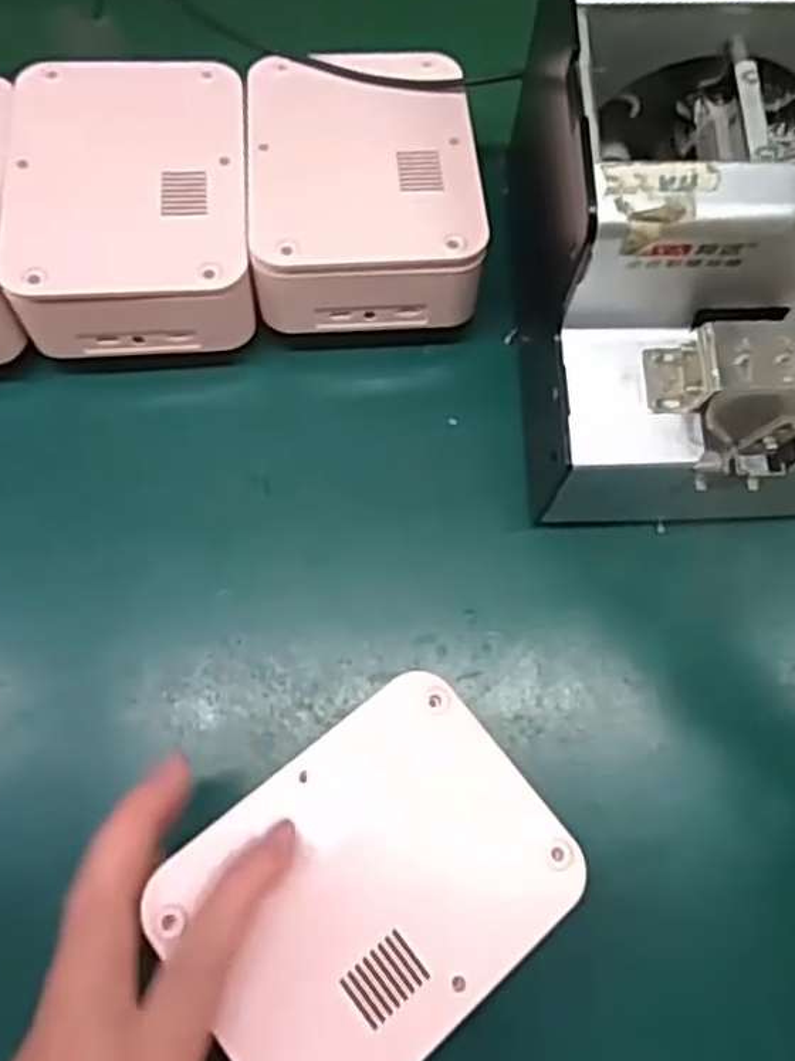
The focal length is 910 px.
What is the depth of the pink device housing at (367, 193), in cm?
41.3
